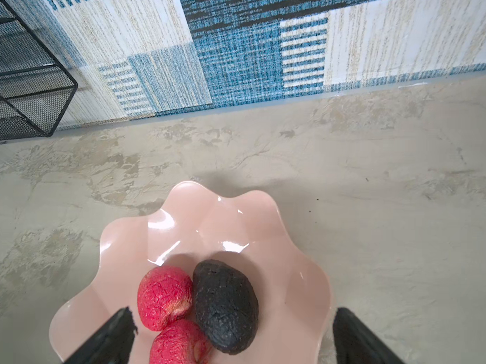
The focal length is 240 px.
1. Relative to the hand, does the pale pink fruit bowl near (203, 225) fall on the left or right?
Left.
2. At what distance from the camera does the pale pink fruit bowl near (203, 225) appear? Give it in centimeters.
28.7cm.
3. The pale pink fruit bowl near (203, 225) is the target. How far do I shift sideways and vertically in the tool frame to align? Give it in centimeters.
3.4cm to the left, then 7.8cm down.
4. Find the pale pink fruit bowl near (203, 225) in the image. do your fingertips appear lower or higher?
Lower.
